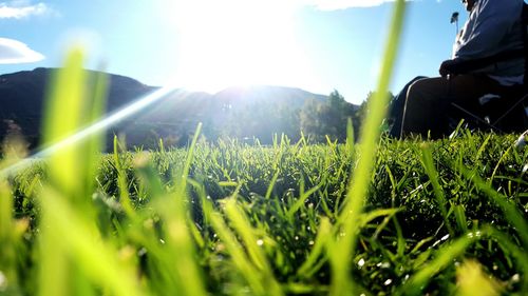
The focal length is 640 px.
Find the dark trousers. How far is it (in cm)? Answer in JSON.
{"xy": [437, 102], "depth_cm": 355.7}
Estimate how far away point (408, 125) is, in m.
3.582
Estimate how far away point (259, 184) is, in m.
2.882
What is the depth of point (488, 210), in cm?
277.7
